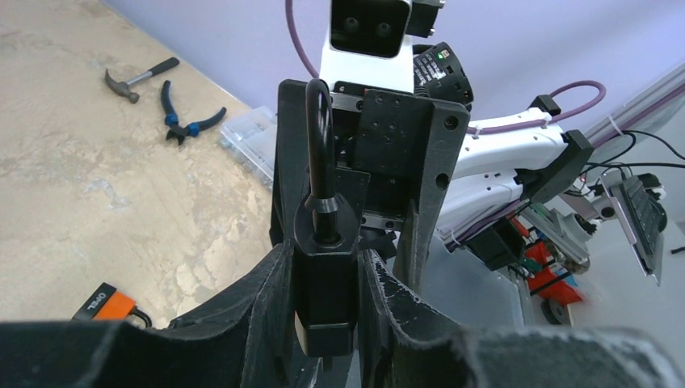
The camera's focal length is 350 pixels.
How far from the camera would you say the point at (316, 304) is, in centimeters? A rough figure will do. ~12 cm.
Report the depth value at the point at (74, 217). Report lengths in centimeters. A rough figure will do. ~42 cm.
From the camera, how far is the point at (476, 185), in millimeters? ~465 mm.
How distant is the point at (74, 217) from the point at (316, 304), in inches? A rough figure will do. ~17 in.
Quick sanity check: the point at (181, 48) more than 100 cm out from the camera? No.
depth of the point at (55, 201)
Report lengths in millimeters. ~420 mm.
